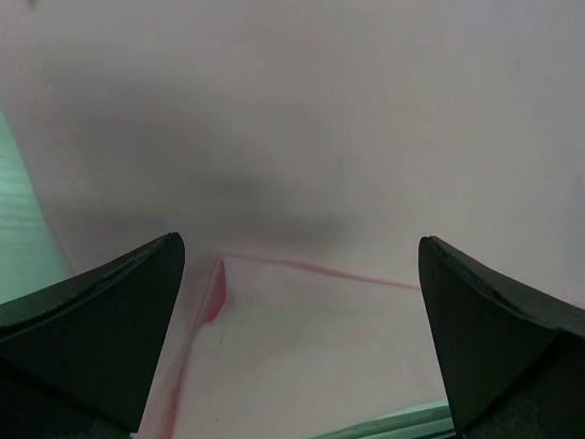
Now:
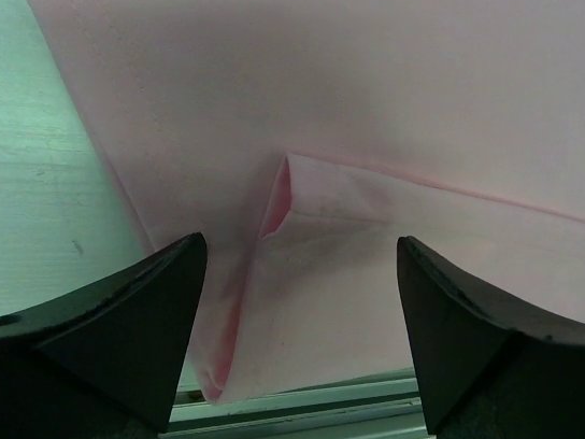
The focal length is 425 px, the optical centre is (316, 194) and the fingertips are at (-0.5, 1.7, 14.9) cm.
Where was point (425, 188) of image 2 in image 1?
[335, 278]
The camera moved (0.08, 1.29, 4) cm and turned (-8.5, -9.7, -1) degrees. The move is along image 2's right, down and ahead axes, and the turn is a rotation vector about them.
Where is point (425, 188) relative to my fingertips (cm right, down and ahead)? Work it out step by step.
Same point in image 1: (335, 278)
Lens distortion: small
Without the rotation = (335, 278) rotated by (8.5, 9.7, 1) degrees = (407, 216)
Disparity in y = 216 - 188 = 28 px
Pixels from centre = 216 - 194 = 22 px
Depth = (focal length * move down - pixels from centre * move ahead) / disparity = (425 * 1.29 - 22 * 4) / 28 = (548.25 - 88) / 28 = 460.25 / 28 = 16.4 cm
Right of the camera = (x - centre x) * depth / focal length = (425 - 316) * 16.4 / 425 = 4.2 cm
Down from the camera = (y - centre y) * depth / focal length = (188 - 194) * 16.4 / 425 = -0.2 cm
From the fingertips = (right, down, depth) - fingertips = (4.2, -0.2, 16.4) - (-0.5, 1.7, 14.9) = (4.7, -1.9, 1.5) cm
Is that point where the fingertips would close? no
